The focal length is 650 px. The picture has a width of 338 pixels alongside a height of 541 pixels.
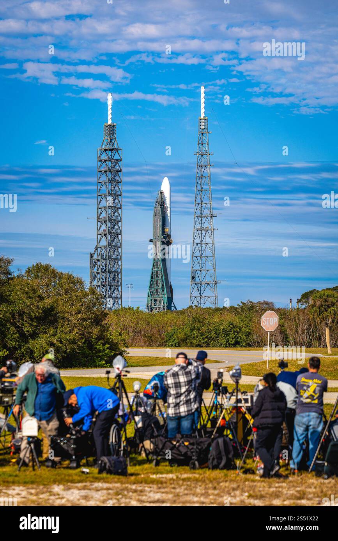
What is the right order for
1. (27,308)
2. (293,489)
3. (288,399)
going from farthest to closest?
(27,308)
(288,399)
(293,489)

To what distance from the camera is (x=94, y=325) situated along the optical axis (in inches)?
1483

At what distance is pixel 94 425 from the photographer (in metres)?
10.2

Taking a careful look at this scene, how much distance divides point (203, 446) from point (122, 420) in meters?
1.44

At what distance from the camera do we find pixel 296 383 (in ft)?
34.7

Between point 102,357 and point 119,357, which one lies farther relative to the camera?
point 102,357

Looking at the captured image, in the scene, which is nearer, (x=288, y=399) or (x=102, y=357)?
(x=288, y=399)

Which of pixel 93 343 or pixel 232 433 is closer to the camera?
pixel 232 433

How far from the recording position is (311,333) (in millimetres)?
59000

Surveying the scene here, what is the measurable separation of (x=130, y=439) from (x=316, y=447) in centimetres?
346

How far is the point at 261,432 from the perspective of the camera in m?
10.1

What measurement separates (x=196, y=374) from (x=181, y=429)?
3.32ft

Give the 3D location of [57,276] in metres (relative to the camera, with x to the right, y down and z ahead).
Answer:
(-7.00, 0.36, 41.00)

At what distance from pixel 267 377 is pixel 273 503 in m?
1.99

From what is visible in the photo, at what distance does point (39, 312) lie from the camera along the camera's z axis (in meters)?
33.8

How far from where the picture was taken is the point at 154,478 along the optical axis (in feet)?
32.6

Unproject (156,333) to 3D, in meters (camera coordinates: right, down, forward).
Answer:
(-1.21, 6.12, 63.22)

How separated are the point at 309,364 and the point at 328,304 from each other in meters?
41.2

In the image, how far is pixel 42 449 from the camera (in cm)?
1152

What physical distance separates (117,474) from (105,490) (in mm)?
959

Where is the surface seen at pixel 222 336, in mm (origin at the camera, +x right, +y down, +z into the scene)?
(4724, 5888, 57969)

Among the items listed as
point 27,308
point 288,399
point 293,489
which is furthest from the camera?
point 27,308

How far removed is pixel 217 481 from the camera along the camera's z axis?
32.0 ft
